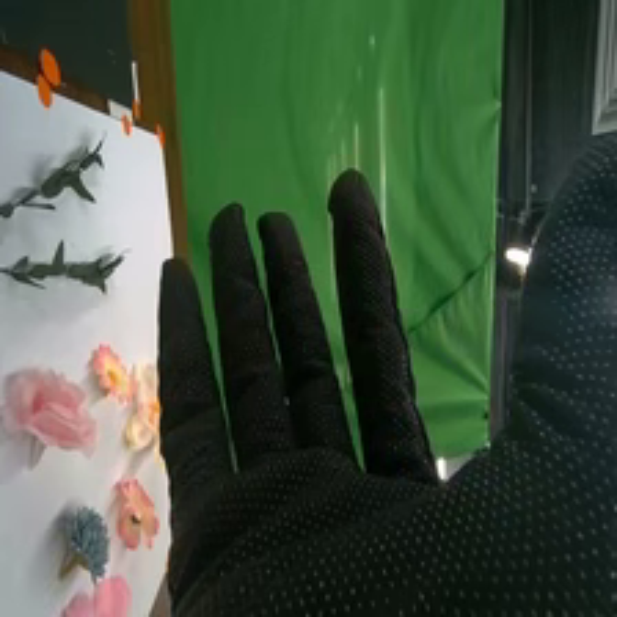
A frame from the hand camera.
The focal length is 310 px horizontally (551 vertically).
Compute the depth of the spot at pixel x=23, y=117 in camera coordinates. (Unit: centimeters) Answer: 21.6 centimeters
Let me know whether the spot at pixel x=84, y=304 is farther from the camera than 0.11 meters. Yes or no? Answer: yes
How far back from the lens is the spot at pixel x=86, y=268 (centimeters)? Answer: 27.2 centimeters
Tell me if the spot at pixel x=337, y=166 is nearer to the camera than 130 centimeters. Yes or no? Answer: yes
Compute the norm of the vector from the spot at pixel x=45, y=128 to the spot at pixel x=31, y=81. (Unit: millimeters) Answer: 19 millimeters
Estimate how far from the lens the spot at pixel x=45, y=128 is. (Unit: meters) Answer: 0.234 meters
